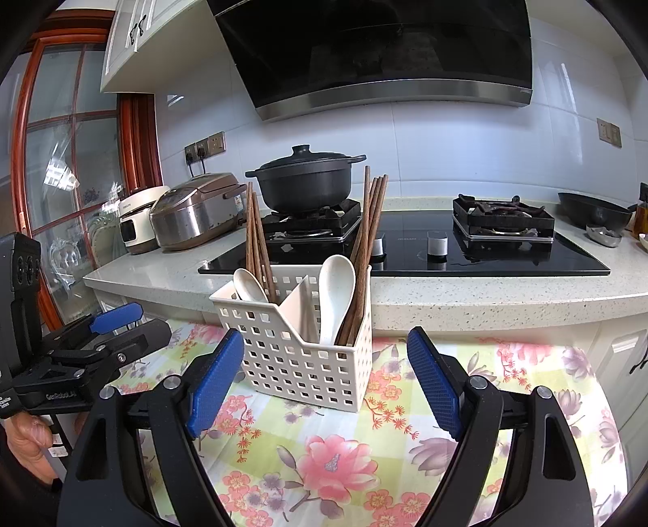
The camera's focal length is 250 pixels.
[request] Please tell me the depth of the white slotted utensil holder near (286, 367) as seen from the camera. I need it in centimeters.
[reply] 24.2
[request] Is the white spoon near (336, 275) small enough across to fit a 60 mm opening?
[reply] yes
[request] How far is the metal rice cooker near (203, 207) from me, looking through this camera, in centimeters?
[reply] 67.5
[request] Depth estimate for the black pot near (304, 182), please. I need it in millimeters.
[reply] 491
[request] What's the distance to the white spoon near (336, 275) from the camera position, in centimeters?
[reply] 23.9
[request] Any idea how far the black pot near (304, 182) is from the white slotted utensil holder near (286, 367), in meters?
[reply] 0.373
